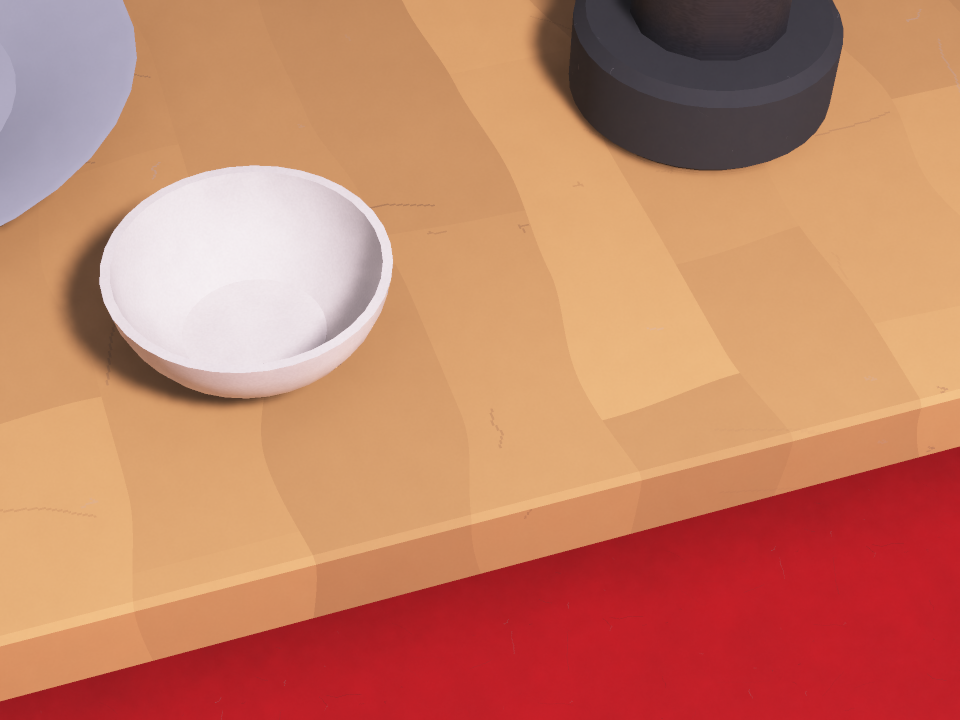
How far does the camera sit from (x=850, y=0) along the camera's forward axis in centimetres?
66.3

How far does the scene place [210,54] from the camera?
0.633m

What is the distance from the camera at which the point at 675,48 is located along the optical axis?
0.582m

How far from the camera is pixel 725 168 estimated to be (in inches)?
23.27

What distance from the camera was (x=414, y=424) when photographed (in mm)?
519

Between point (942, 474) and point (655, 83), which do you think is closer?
point (655, 83)

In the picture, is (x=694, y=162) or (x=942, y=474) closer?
(x=694, y=162)

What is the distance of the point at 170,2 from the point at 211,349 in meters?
0.182

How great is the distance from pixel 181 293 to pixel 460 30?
168 mm

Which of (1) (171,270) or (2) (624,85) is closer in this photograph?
(1) (171,270)

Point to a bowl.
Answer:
[247,279]

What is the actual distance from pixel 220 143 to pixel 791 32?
0.199m

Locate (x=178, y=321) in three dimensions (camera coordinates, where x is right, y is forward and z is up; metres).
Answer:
(-0.093, 0.538, 0.012)

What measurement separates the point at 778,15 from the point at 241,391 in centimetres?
22.3

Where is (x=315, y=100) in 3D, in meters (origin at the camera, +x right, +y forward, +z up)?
(-0.058, 0.617, 0.092)

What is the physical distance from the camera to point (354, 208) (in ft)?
1.752

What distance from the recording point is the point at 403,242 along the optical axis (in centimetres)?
57.1

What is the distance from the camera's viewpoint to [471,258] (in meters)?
0.566
